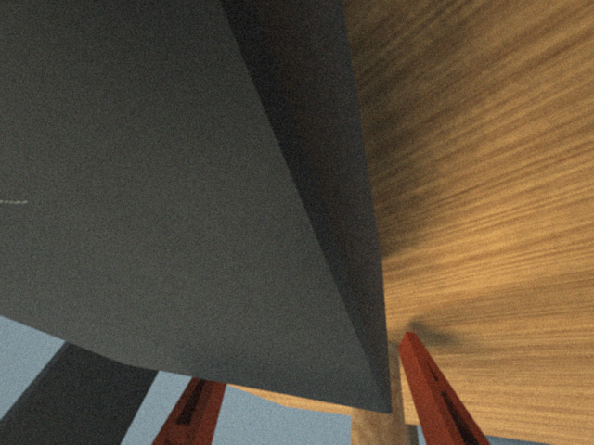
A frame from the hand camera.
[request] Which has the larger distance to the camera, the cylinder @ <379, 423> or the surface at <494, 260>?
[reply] The cylinder @ <379, 423>
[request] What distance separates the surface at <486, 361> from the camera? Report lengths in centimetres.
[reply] 13.1 centimetres
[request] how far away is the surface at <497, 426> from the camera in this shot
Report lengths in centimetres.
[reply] 24.5 centimetres
